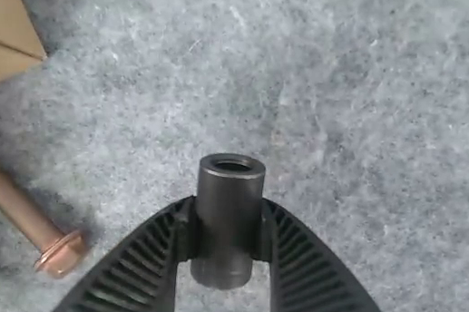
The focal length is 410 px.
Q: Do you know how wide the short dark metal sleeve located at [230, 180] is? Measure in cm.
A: 1.8
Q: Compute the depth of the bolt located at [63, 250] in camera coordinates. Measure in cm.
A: 14.8
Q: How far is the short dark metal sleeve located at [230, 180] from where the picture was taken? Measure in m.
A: 0.115
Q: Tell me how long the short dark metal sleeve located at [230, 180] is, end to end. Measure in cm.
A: 4.0
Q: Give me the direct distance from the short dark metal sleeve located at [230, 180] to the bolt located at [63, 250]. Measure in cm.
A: 7.5
